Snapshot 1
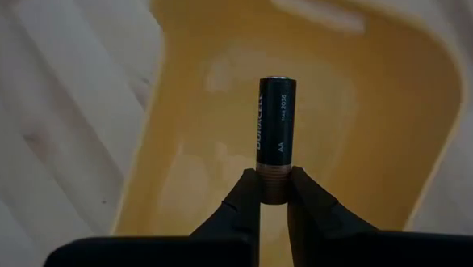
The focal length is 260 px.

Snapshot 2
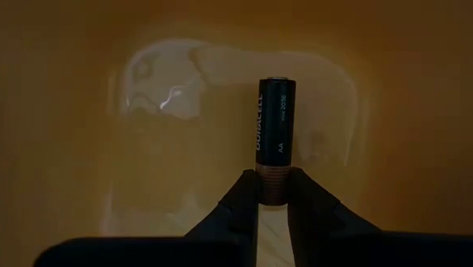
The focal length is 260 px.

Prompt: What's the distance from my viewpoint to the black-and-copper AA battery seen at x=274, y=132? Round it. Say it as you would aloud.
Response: ten centimetres

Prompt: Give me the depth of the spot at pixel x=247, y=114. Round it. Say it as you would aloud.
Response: twelve centimetres

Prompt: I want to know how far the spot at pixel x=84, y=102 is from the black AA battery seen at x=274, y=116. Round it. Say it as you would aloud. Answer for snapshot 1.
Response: seventeen centimetres

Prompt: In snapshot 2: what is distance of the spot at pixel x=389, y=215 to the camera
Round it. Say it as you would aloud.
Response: twelve centimetres

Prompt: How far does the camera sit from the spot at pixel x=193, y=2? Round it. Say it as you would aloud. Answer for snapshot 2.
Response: twelve centimetres

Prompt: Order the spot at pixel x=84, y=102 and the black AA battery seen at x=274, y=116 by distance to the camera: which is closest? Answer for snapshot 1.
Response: the black AA battery seen at x=274, y=116

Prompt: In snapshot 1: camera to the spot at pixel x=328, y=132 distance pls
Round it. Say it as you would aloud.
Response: nineteen centimetres

